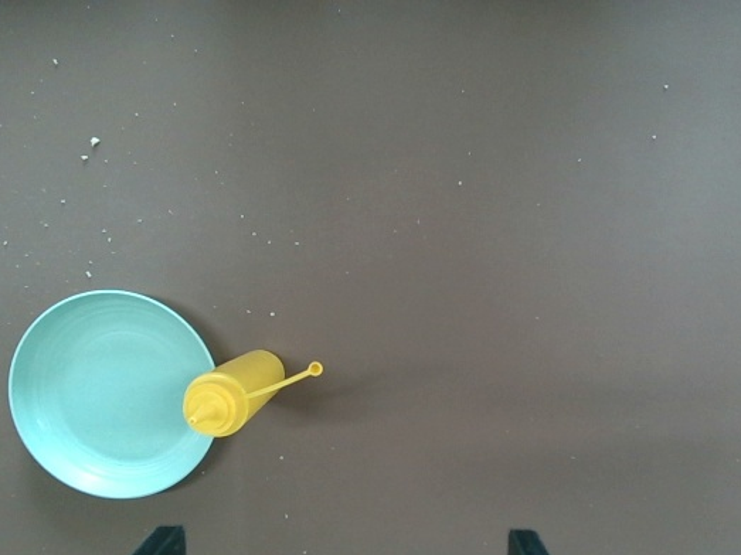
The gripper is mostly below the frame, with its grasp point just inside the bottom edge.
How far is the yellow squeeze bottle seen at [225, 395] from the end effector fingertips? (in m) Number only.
0.243
